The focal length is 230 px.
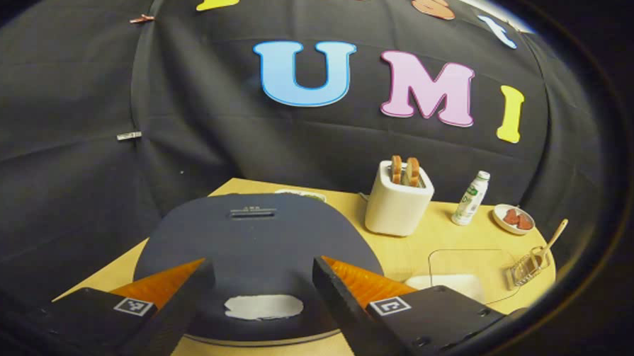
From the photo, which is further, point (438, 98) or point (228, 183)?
point (228, 183)

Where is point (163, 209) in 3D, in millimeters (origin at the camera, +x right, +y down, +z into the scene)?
(-765, 190, 937)

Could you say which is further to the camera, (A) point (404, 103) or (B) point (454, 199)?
(B) point (454, 199)

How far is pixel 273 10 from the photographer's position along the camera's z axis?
0.545 metres

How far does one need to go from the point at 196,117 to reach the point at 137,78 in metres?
0.345

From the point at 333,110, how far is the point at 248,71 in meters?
0.320

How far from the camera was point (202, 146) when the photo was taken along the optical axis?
787 mm

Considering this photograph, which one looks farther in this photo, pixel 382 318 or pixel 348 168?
pixel 348 168

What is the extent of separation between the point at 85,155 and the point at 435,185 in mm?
1341

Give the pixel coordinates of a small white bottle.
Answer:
[469,198]

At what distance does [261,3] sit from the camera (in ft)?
1.741

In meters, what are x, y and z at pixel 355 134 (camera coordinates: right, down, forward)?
(0.136, -0.162, 0.745)

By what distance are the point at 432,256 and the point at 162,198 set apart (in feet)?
3.683

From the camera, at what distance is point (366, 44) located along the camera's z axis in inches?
23.58

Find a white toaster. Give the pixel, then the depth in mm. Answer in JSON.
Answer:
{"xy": [397, 207], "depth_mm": 488}

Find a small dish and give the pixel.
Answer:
(511, 219)

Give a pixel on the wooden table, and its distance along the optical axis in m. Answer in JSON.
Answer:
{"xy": [419, 245], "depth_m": 0.479}

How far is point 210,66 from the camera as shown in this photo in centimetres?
64.0

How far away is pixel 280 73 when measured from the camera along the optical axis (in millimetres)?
657

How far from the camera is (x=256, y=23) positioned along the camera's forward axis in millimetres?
569

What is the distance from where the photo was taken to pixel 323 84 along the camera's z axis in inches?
26.47
